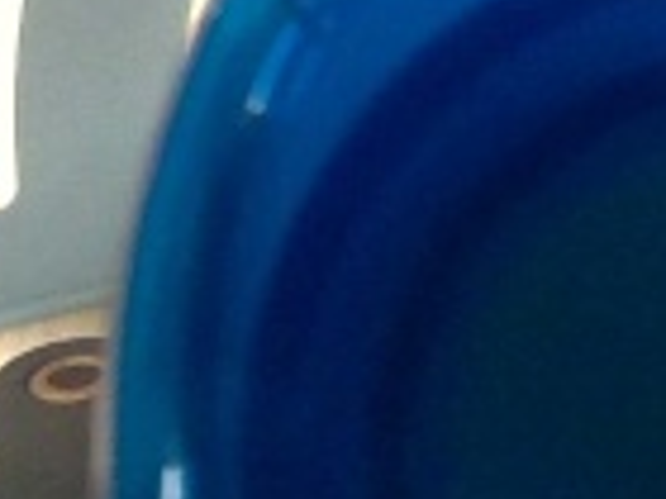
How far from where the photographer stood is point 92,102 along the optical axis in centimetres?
19.8

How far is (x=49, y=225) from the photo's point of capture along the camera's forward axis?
7.83 inches

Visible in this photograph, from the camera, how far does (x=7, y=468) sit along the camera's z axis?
70 mm

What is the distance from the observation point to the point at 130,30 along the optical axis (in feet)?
0.651

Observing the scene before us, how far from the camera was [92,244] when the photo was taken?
0.198 meters
